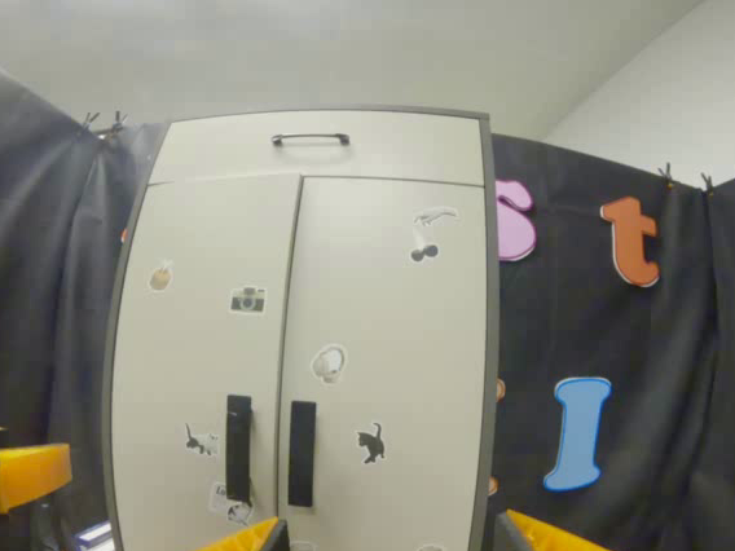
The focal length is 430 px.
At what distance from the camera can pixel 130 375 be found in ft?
1.616

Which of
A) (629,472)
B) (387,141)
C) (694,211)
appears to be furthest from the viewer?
(694,211)

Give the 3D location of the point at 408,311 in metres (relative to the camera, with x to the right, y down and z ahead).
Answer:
(0.052, 0.051, 0.521)

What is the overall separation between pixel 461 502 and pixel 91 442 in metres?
0.850

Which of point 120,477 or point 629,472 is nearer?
point 120,477

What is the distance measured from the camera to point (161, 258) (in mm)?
545

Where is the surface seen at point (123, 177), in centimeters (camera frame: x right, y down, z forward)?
(-67.1, -34.1, 99.3)

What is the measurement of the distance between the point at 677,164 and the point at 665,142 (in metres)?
0.176

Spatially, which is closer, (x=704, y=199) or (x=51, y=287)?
(x=51, y=287)

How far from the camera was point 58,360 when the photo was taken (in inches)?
30.92

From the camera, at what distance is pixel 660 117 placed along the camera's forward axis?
1396 mm

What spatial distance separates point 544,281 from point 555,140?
195.9cm

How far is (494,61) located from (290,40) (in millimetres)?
1090

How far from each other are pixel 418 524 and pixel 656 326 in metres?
0.877

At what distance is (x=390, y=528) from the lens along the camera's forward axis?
43.1 centimetres

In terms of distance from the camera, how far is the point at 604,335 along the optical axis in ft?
2.912

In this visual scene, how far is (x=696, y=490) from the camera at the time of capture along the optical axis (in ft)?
2.384

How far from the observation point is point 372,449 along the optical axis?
1.525 feet

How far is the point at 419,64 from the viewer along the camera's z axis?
2054 millimetres

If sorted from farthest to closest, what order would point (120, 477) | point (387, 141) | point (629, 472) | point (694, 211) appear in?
point (694, 211) > point (629, 472) > point (387, 141) > point (120, 477)

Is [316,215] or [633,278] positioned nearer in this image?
[316,215]

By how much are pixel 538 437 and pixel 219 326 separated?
74.4 cm

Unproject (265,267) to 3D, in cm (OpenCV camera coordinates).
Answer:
(-13.4, -1.5, 53.8)
